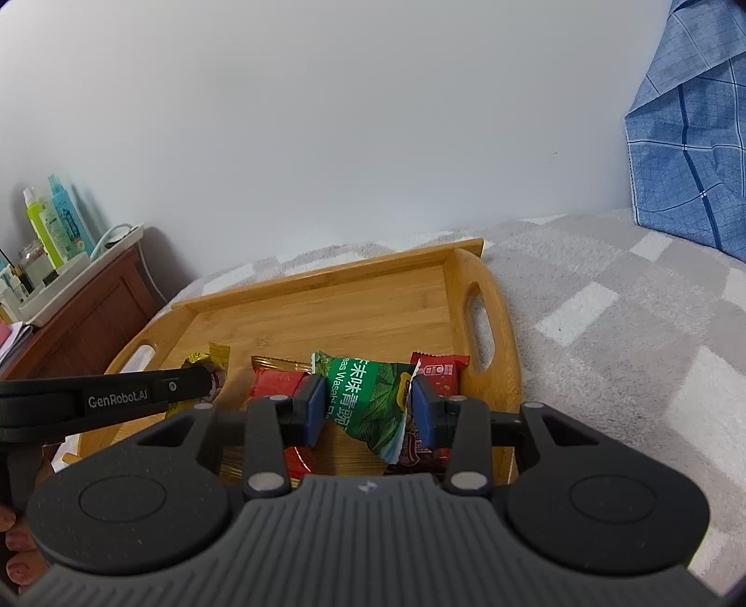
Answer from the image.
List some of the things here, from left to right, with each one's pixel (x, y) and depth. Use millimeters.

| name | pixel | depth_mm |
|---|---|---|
| brown wooden cabinet | [90, 330] | 409 |
| red snack packet | [300, 461] | 162 |
| wooden tray | [390, 308] | 292 |
| red snack packet | [443, 372] | 194 |

